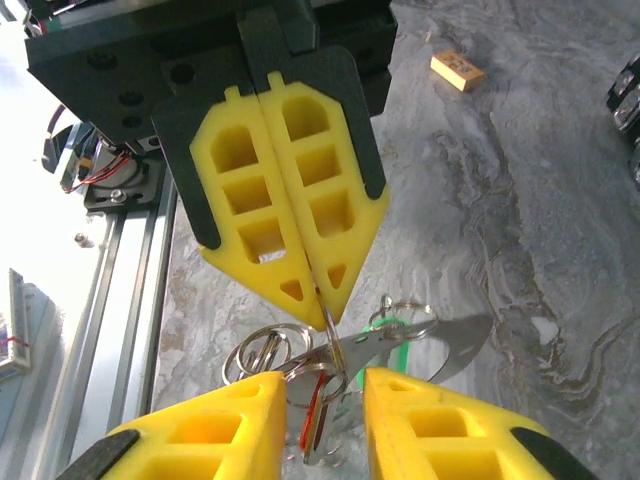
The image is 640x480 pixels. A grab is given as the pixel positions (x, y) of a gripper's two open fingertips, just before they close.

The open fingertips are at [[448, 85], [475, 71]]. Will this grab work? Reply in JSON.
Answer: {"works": true}

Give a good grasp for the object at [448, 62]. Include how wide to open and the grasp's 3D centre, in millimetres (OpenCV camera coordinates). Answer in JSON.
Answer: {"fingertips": [[429, 61], [485, 85]], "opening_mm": 78, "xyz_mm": [162, -201, 467]}

